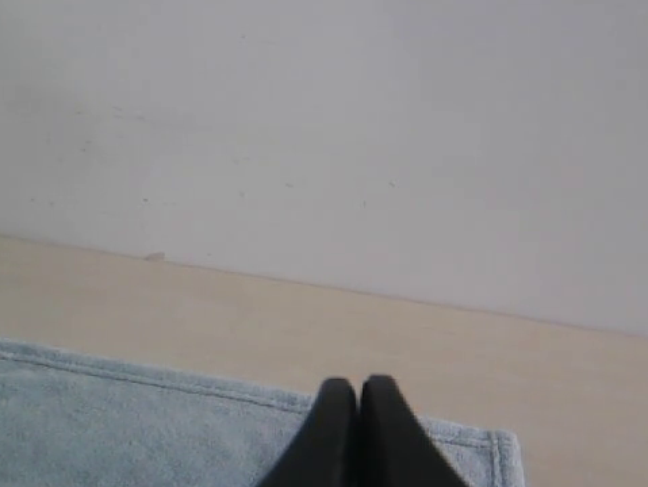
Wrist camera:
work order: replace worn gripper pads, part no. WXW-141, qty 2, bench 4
Query: How much further from the lens than point column 41, row 444 is point column 590, row 221? Use a full sentence.
Result: How much farther point column 590, row 221 is than point column 41, row 444 from the camera: 21 cm.
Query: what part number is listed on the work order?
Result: WXW-141
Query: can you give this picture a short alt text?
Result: gripper over a pale blue towel by a scuffed white wall
Query: Figure out whether point column 487, row 29 or the towel located at column 83, row 478 is nearer the camera. Use a full sentence.
Result: When the towel located at column 83, row 478 and point column 487, row 29 are compared by distance to the camera, the closer is the towel located at column 83, row 478.
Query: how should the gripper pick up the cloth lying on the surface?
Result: pinch it gently by a corner or the hemmed edge and lift slowly so it doesn't slip.
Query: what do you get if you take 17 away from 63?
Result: 63 minus 17 is 46.
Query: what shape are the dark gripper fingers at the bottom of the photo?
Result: tapered, narrowing towards the tips
